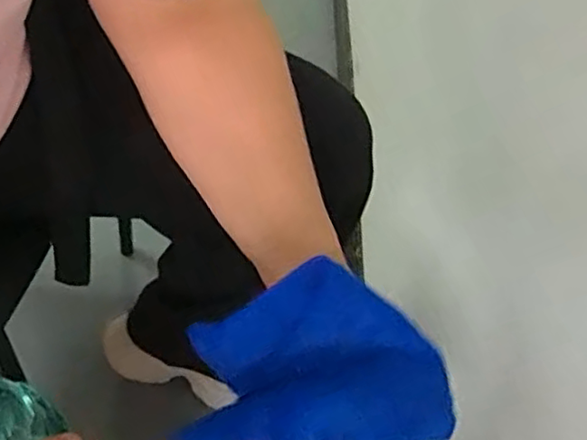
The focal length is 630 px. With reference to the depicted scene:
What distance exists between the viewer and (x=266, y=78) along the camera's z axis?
0.38m

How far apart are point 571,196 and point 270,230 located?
9.48 inches

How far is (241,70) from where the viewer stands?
37.3 cm

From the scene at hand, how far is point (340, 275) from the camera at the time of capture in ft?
1.26

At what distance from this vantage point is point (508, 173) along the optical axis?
0.57m

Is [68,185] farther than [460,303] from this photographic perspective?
No

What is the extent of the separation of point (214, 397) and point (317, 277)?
0.56m

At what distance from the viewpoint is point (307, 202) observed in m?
0.44

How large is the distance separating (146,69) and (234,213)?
11.3 cm

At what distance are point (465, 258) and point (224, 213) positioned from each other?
26.8 cm

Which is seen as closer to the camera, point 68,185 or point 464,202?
point 68,185

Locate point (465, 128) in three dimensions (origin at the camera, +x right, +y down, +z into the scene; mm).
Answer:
(159, -87, 628)

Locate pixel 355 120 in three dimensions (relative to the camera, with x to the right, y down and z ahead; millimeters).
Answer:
(49, -85, 546)

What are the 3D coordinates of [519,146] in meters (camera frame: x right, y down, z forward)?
(0.185, -0.062, 0.563)

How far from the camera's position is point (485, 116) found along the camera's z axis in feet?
1.99

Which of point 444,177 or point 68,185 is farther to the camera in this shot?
point 444,177

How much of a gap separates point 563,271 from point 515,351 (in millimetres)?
80

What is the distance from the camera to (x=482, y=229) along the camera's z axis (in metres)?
0.59

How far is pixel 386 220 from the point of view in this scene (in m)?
0.70

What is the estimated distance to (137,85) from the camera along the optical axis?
0.39 metres
